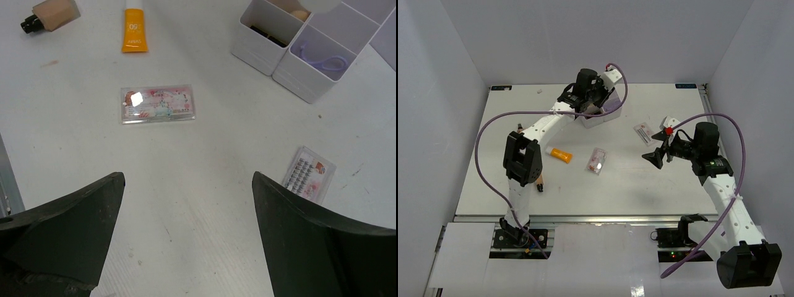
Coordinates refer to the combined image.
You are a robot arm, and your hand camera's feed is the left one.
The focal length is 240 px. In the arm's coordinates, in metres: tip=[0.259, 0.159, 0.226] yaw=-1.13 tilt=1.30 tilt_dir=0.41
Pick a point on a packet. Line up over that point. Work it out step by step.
Packet: at (309, 174)
Spot straight below the gripper: (175, 223)
Error right in the image: about 0.210 m
Error up in the image: about 0.080 m
Image right, in the arm's axes = (cos(yaw), sin(yaw)) = (cos(-1.13), sin(-1.13)) = (0.427, -0.904)
Image up, in the arm's axes = (-sin(yaw), cos(yaw)) = (0.904, 0.427)
Move = error right * image right + error up * image up = 0.210 * (0.427, -0.904) + 0.080 * (0.904, 0.427) = (0.162, -0.156) m
Goal = tip + move = (0.259, 0.159) + (0.162, -0.156) = (0.421, 0.003) m
Length of the move = sqrt(0.162^2 + (-0.156)^2) = 0.225 m
Already lined up (within 0.02 m)? 0.225 >= 0.02, so no
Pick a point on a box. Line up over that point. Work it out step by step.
Box: at (262, 52)
Spot straight below the gripper: (175, 223)
Error right in the image: about 0.131 m
Error up in the image: about 0.276 m
Image right, in the arm's axes = (cos(yaw), sin(yaw)) = (cos(-1.13), sin(-1.13)) = (0.427, -0.904)
Image up, in the arm's axes = (-sin(yaw), cos(yaw)) = (0.904, 0.427)
Move = error right * image right + error up * image up = 0.131 * (0.427, -0.904) + 0.276 * (0.904, 0.427) = (0.305, -0.001) m
Goal = tip + move = (0.259, 0.159) + (0.305, -0.001) = (0.564, 0.158) m
Length of the move = sqrt(0.305^2 + (-0.001)^2) = 0.305 m
Already lined up (within 0.02 m)? 0.305 >= 0.02, so no
